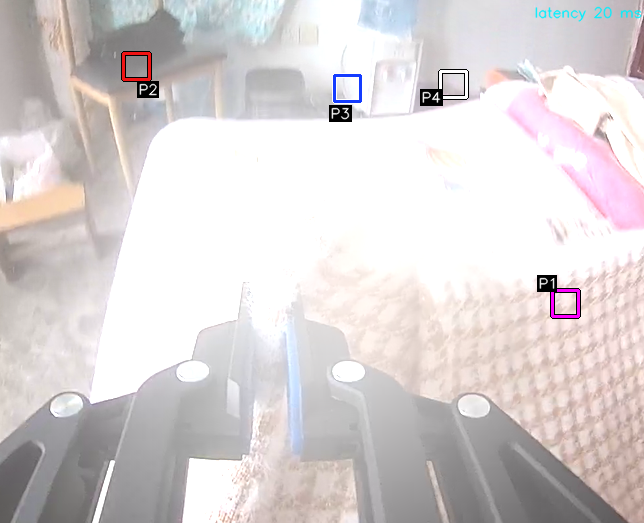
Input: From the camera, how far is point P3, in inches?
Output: 71.1 in
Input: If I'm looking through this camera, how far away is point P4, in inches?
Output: 77.8 in
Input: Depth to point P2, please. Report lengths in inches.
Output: 37.9 in
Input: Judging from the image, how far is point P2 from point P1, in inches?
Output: 45.6 in
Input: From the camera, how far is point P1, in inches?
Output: 7.5 in
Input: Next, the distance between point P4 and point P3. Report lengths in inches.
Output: 25.3 in
